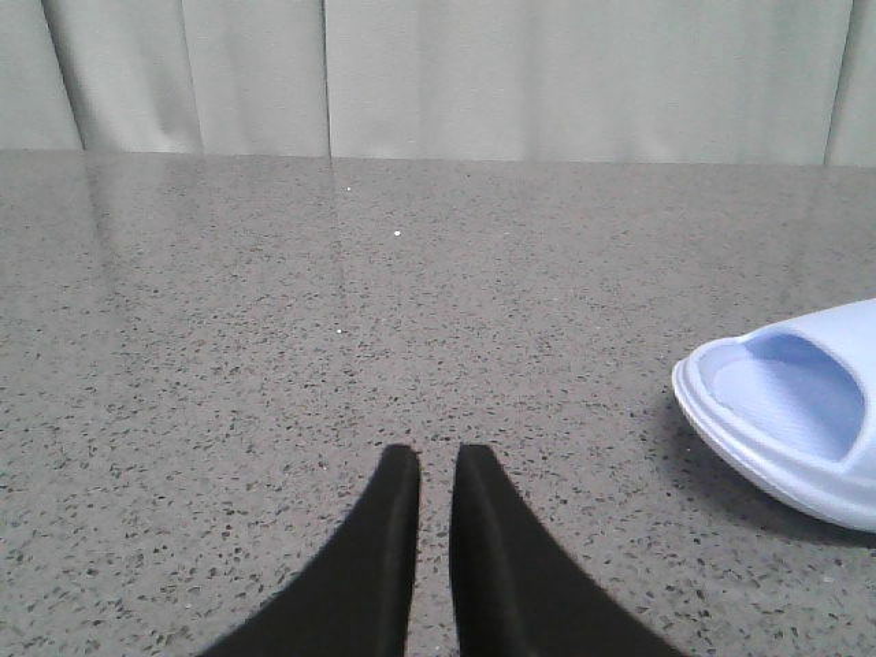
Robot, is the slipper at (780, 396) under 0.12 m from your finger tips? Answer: no
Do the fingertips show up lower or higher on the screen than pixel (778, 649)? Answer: higher
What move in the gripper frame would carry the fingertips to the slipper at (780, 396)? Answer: 0.124 m right, then 0.045 m down, then 0.117 m forward
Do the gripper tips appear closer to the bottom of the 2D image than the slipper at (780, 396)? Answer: yes
